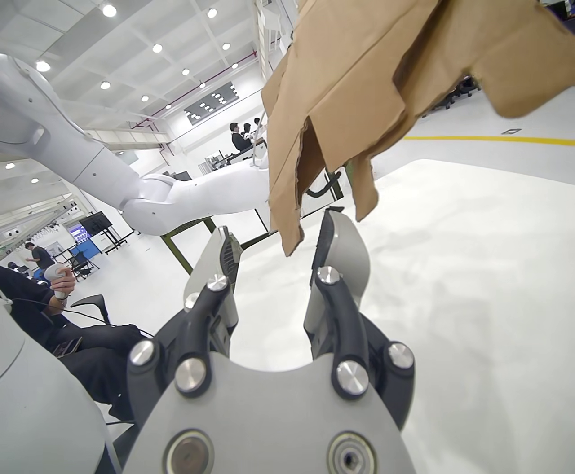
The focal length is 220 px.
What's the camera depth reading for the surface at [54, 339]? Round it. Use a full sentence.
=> Measured from the camera, the surface at [54, 339] is 77 centimeters away.
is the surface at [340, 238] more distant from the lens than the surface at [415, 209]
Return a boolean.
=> False
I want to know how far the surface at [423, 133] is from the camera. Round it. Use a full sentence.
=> Seen from the camera, the surface at [423, 133] lies at a depth of 291 centimeters.
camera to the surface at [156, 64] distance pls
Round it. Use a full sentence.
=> Measured from the camera, the surface at [156, 64] is 451 centimeters away.
